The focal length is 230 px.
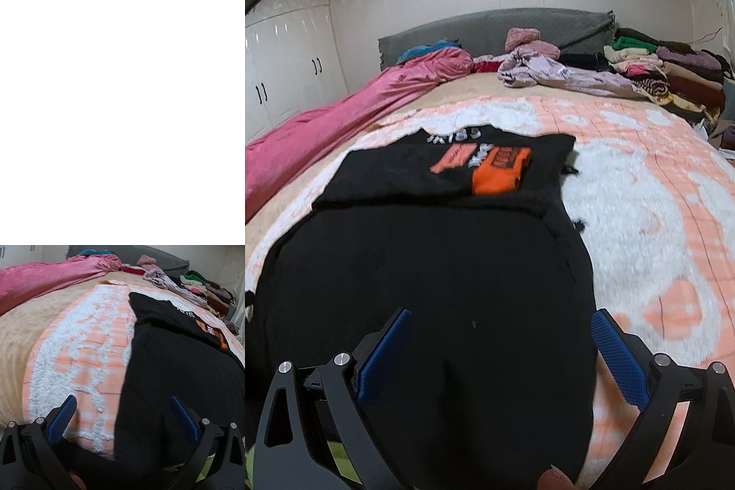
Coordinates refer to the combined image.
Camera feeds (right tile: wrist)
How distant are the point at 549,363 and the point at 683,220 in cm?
20.3

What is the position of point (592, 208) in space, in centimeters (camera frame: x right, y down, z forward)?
(10.2, -3.7, 21.4)

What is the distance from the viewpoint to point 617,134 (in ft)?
1.135

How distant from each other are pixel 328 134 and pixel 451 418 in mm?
852

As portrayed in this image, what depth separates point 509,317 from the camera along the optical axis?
148mm

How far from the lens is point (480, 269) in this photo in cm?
17.8

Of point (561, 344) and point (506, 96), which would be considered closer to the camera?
point (561, 344)

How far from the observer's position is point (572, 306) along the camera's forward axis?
0.142 meters

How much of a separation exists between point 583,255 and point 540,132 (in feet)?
0.943

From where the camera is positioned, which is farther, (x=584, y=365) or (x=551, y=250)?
(x=551, y=250)

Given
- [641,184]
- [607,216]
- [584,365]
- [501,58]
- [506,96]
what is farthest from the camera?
[501,58]

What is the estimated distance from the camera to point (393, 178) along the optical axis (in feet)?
0.901

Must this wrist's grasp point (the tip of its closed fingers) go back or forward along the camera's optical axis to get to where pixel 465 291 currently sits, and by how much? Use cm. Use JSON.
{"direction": "forward", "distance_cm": 3.9}

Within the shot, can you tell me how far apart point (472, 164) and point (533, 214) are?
0.115 metres

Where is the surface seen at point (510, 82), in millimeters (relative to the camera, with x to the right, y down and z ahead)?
(73, -651, 759)

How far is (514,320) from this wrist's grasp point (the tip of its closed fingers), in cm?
2.2

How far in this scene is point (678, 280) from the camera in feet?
0.473

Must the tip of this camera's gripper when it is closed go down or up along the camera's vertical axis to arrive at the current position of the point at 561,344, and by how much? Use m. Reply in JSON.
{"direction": "down", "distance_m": 0.023}

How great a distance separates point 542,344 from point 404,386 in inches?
3.76

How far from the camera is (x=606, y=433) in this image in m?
0.090

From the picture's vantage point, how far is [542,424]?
99 mm

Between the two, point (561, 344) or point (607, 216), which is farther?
point (607, 216)

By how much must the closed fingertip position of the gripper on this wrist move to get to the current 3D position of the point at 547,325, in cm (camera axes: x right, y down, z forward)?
(2.8, 1.3, 1.1)

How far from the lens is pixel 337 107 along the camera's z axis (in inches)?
24.73

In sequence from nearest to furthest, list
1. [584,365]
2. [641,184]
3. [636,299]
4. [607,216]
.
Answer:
1. [584,365]
2. [636,299]
3. [607,216]
4. [641,184]

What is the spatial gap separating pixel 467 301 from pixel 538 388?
0.078 metres

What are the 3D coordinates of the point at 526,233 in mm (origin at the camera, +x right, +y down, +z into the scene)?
(31, -10, 196)
